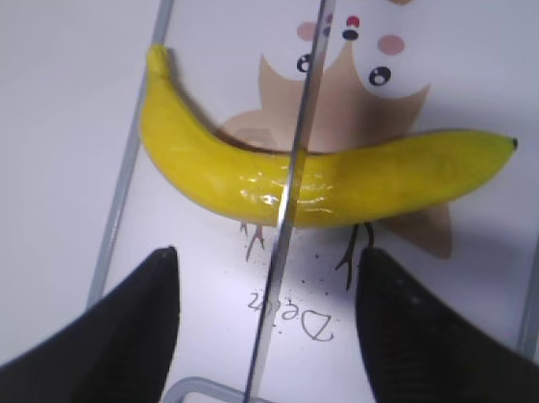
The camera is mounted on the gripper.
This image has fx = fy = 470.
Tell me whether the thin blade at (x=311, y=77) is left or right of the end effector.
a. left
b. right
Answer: b.
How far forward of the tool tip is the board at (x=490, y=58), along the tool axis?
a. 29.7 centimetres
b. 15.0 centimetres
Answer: b.
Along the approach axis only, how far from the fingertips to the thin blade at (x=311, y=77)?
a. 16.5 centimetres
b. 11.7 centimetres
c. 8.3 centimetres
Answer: a.
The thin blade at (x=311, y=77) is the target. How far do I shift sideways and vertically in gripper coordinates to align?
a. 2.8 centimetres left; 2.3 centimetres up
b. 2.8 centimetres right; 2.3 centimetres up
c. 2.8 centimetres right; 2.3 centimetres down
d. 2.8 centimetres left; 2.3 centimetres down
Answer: b.
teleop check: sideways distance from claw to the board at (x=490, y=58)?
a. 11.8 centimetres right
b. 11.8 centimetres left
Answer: a.
